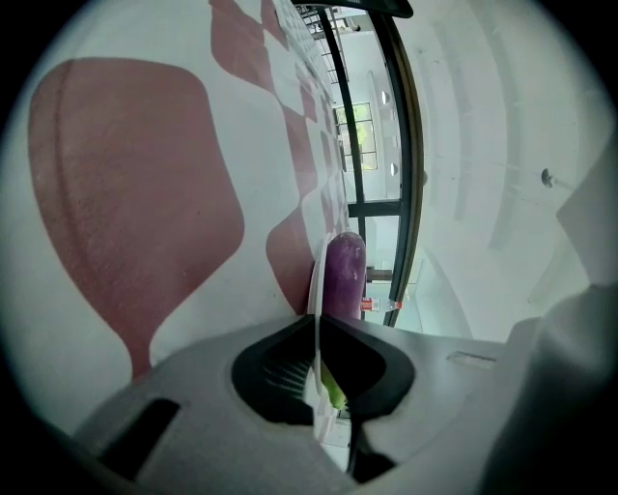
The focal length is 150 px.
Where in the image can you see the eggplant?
[344, 276]

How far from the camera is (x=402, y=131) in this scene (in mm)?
390

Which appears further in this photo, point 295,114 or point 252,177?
point 295,114

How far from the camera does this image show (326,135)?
258mm

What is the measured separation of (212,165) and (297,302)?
119 millimetres

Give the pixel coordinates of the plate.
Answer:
(315,290)

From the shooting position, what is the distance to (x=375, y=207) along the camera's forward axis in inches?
22.82

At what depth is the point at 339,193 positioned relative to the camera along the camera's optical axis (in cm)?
35.3

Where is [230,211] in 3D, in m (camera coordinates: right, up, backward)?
(-0.037, 0.016, -0.061)

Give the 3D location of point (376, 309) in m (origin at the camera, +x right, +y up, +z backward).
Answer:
(0.315, -0.308, -0.649)

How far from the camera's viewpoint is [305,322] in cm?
9.6

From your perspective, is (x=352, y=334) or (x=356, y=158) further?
(x=356, y=158)

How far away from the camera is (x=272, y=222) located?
0.09 metres

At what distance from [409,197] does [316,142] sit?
0.51 m

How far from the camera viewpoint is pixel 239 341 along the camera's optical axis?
61mm

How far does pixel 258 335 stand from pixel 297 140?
0.581 feet

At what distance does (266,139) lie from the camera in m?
0.08

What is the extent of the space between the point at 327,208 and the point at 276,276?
17.2cm

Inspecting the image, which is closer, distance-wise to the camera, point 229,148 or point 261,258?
point 229,148
